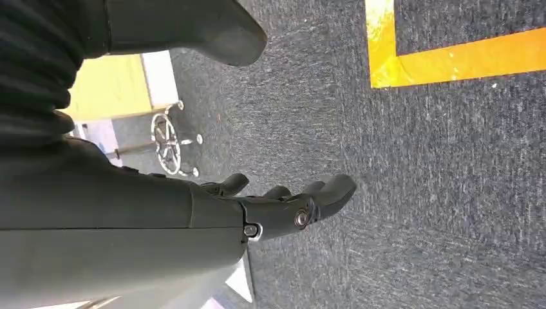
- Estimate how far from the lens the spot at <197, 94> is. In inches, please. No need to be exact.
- 42 inches
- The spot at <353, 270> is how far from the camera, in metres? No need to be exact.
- 0.75 metres
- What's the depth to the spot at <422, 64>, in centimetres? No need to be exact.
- 49 centimetres
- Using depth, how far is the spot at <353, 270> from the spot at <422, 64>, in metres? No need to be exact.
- 0.54 metres
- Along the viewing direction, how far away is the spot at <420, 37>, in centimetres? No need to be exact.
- 48 centimetres
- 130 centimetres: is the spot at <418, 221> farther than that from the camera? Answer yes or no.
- no
